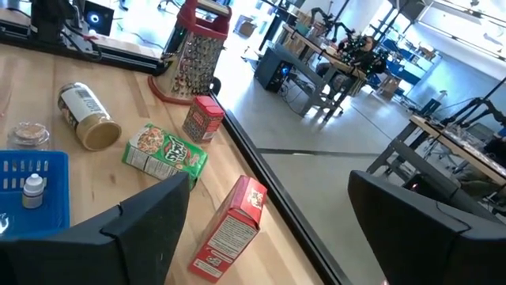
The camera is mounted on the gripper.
fingertip offset to the red carton at [232, 229] = left by 1 in / down by 5 in / forward by 5 in
lateral correction for the jar at [28, 134] = left by 11 in
end effector to the small white-capped bottle at [34, 182] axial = 6 in
